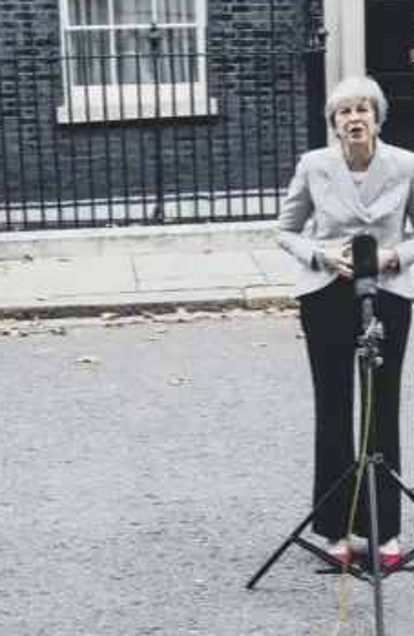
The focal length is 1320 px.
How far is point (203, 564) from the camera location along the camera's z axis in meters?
4.98

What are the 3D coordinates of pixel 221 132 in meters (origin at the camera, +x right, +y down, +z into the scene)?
(0.14, -1.81, 12.84)

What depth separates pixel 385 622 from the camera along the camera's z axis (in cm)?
443

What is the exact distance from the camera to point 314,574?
4.86m

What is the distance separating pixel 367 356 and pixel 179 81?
8.96 meters

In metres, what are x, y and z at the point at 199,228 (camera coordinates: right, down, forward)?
(-0.06, -0.79, 11.64)

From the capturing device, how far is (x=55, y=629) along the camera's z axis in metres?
4.41

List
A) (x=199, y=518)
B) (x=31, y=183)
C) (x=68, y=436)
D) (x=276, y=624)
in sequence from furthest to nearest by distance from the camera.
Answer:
(x=31, y=183), (x=68, y=436), (x=199, y=518), (x=276, y=624)

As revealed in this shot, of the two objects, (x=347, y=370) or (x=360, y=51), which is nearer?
(x=347, y=370)

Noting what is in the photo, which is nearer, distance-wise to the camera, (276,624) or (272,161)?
(276,624)

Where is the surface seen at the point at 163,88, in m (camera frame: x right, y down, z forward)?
(-0.43, -2.24, 12.88)

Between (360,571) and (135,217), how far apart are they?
8.12m

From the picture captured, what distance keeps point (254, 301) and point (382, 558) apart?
16.6ft

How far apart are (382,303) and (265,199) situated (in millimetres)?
8299

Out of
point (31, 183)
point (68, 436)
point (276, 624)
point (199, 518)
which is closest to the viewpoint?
point (276, 624)

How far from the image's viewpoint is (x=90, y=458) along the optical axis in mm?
6308

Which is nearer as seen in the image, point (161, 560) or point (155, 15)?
point (161, 560)

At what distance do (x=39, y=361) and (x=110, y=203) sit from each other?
3852 mm

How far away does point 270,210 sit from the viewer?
12.7m

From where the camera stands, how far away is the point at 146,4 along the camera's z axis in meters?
12.9

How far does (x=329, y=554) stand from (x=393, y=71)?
9078 mm

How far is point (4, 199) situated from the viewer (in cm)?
1248

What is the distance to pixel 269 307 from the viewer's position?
9794mm
